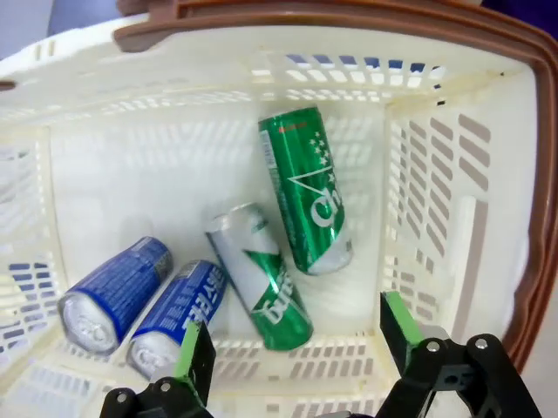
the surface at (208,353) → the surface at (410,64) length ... 0.15 m
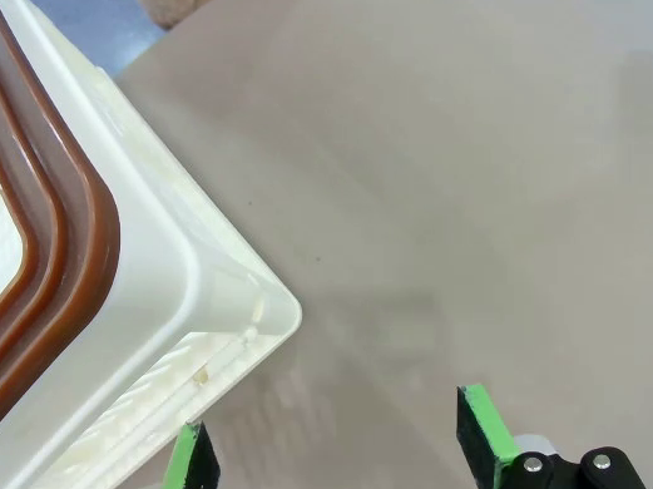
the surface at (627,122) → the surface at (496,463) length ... 0.28 m
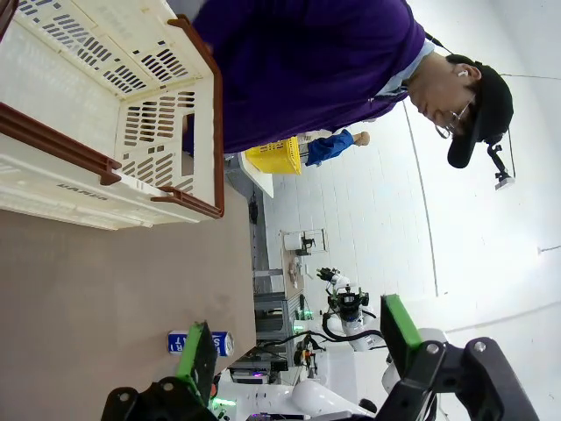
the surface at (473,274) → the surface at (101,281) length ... 4.47 m
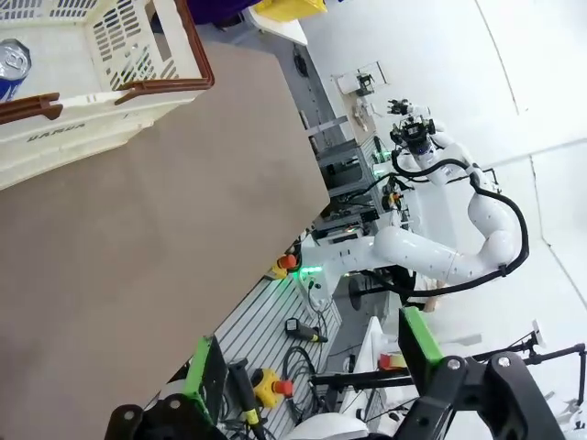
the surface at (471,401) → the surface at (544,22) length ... 4.64 m
